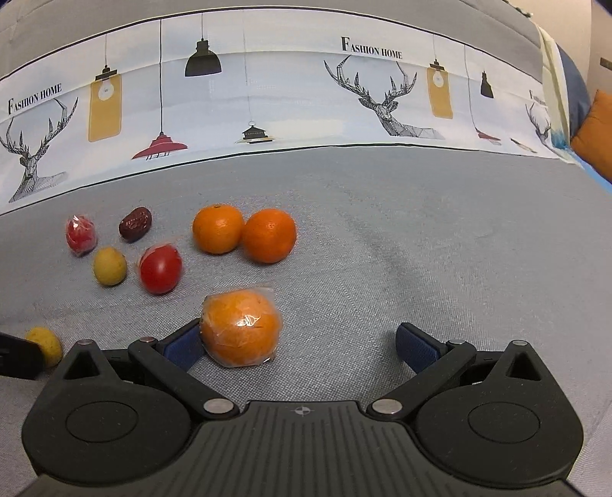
> Tell me how wide the plastic-wrapped orange is. (in mm) A rough figure will do. Write numbers in words.
Thirty-seven millimetres
> For this photo, is the dark brown date-like fruit at column 135, row 224 or the wrapped red tomato closer to the camera?
The wrapped red tomato
